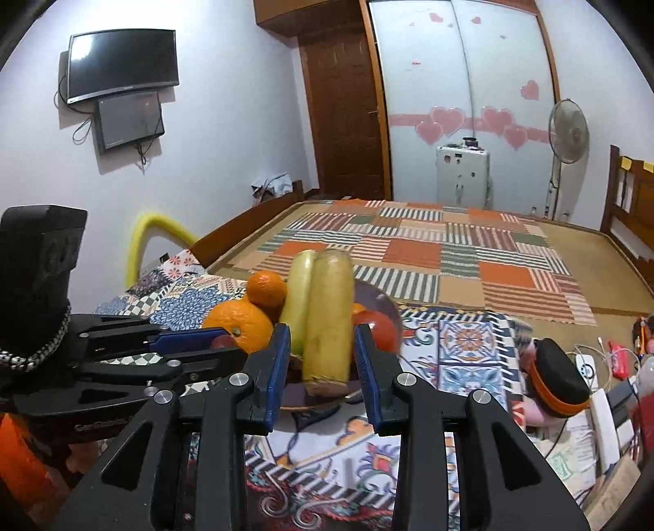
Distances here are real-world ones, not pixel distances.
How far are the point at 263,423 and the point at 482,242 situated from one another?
0.958 metres

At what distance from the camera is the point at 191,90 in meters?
1.202

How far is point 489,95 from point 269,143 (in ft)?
6.406

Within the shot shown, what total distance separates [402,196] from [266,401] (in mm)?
2176

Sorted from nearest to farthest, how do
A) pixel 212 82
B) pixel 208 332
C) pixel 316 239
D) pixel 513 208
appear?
pixel 208 332 < pixel 316 239 < pixel 212 82 < pixel 513 208

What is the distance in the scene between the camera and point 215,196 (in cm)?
162.1

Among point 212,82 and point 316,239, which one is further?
point 212,82

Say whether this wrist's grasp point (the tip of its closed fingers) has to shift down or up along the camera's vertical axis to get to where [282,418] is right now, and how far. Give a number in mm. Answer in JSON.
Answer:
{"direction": "down", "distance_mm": 88}

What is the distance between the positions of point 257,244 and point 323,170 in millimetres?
2099

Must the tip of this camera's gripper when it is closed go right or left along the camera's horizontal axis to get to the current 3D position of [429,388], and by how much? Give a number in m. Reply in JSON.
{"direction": "right", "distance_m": 0.036}

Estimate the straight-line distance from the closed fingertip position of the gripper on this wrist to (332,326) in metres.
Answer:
0.044

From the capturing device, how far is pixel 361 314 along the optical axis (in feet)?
0.689

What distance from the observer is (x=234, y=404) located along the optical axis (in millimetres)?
67

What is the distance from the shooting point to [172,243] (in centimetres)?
134.3

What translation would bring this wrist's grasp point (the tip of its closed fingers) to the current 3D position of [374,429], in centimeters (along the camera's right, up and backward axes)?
(1.6, -1.4, 6.1)

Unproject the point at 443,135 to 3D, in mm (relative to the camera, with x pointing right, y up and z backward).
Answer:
(965, 1057, -1597)

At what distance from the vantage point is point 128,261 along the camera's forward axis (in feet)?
3.512

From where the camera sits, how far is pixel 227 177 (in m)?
1.701

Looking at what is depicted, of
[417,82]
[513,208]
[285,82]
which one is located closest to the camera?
[417,82]

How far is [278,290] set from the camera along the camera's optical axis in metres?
0.225

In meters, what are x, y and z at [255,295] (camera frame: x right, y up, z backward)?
(-0.058, -0.021, -0.223)

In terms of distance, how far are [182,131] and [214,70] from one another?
2.014ft

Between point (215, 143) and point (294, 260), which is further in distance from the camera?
point (215, 143)

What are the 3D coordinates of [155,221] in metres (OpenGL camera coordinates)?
(-0.915, 0.279, -1.172)

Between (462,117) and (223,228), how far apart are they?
1.853 m

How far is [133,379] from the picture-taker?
0.088 meters
